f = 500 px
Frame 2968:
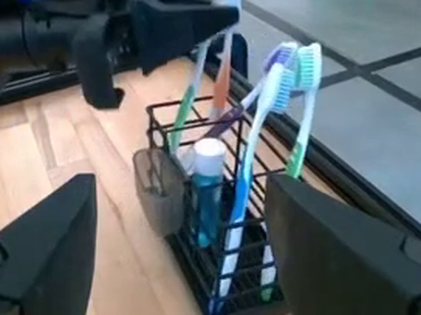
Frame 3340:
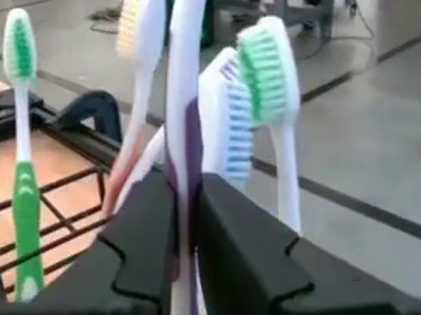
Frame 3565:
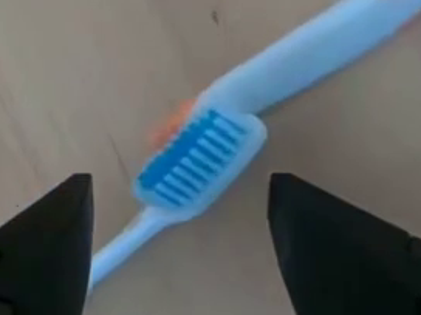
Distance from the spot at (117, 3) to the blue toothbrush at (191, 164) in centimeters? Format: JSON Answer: {"estimate_cm": 4.6}
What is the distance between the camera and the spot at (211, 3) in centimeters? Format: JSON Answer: {"estimate_cm": 12.0}
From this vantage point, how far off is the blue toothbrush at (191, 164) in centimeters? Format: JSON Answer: {"estimate_cm": 11.1}
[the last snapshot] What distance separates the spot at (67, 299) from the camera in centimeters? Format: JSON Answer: {"estimate_cm": 8.1}
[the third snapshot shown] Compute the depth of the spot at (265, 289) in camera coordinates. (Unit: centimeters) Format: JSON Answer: {"estimate_cm": 12.3}
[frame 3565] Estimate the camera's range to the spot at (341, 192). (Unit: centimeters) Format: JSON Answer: {"estimate_cm": 11.9}
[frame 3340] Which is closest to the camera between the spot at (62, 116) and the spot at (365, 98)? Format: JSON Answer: {"estimate": "spot at (62, 116)"}
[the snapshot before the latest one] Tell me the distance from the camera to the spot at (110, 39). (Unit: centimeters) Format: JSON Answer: {"estimate_cm": 358.6}
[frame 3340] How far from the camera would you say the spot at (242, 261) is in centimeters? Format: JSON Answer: {"estimate_cm": 7.5}
